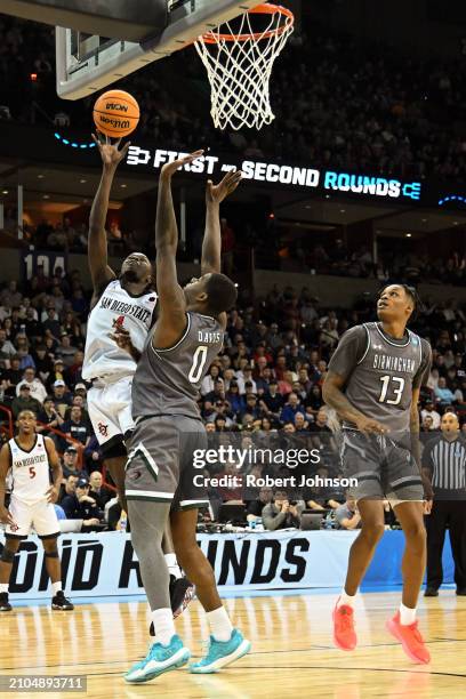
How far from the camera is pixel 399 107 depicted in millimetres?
32094

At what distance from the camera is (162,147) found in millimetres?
24062

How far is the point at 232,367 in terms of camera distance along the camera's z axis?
21.8 m

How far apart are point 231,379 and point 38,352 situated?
11.5 feet

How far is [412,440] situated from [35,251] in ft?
61.9

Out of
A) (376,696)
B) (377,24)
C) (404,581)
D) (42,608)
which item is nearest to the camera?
(376,696)

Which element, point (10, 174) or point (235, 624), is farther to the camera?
point (10, 174)

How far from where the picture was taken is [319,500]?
1605 centimetres

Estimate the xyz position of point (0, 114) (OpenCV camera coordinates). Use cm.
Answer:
(-476, -481, 2316)

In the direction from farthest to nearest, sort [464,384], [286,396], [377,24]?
1. [377,24]
2. [464,384]
3. [286,396]

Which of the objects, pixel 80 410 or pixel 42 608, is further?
pixel 80 410

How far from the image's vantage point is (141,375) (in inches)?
237

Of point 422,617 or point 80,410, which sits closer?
point 422,617

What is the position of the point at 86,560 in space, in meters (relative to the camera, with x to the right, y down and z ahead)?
(-1.74, 2.50, 13.38)

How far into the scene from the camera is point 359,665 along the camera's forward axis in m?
6.29

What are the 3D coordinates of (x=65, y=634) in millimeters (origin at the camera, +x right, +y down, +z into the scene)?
(-1286, 2190, 8680)

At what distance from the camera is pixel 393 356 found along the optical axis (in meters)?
6.89

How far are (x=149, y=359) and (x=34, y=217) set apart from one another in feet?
82.0

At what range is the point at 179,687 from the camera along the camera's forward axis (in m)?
5.54

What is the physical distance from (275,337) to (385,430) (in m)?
17.6

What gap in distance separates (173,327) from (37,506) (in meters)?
6.57

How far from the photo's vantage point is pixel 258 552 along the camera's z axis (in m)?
14.2

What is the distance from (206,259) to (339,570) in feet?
29.3
